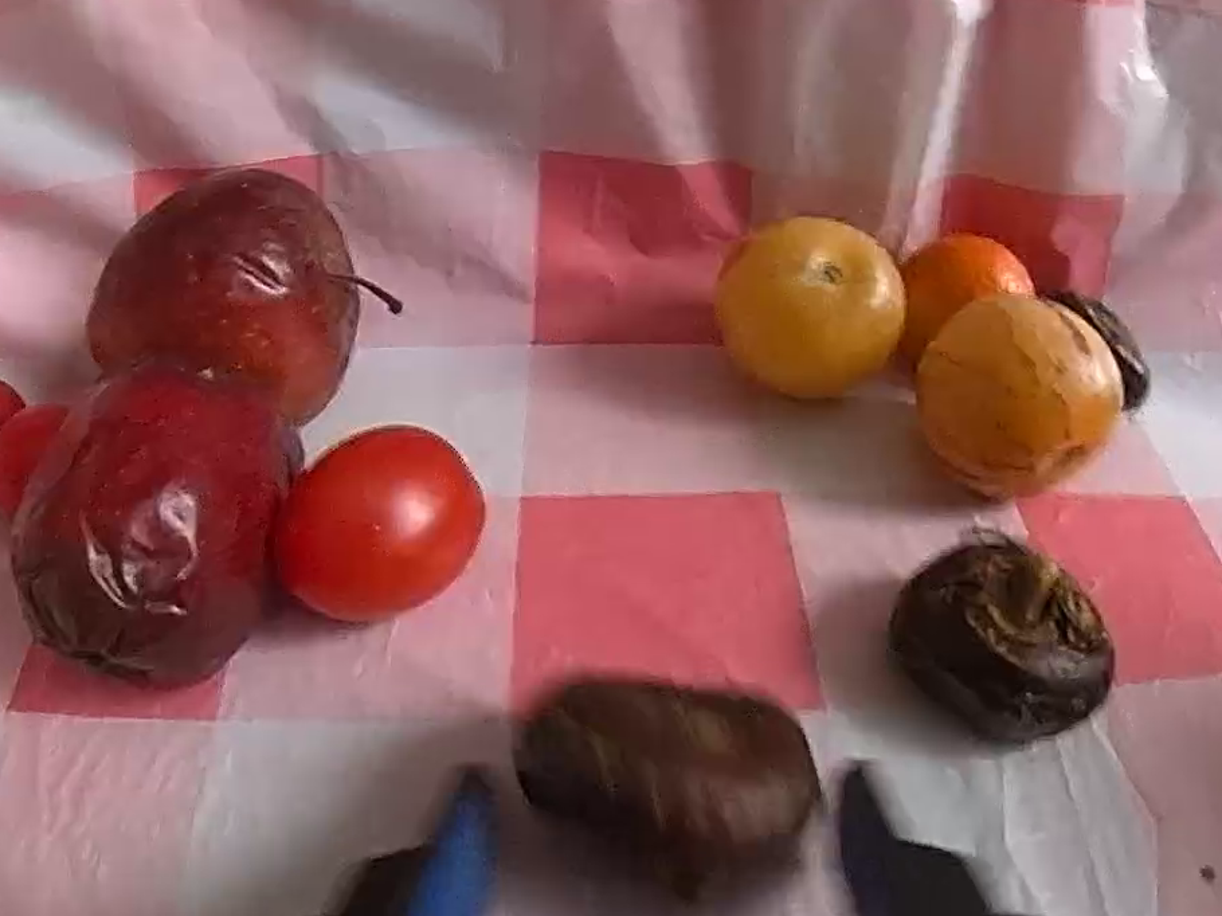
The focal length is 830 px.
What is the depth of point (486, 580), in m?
0.162
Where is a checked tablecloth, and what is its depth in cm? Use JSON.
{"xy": [660, 583], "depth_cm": 16.4}
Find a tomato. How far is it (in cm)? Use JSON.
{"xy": [380, 523], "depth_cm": 13.7}
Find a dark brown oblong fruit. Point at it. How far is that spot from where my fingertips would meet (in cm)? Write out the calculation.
Where the fingertips would meet: pixel (667, 797), depth ≈ 13.1 cm
Dark brown oblong fruit: pixel (673, 778), depth ≈ 10.6 cm
Forward = object depth - fingertip depth = 10.6 - 13.1 = -2.5 cm
Right of the fingertips ≈ 0.1 cm
Down from the fingertips ≈ -0.9 cm
Straight-line distance = √(forward² + right² + down²) = √((-2.5)² + 0.1² + (-0.9)²) = 2.7 cm
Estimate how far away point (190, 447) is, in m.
0.121
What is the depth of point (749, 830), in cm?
10.6
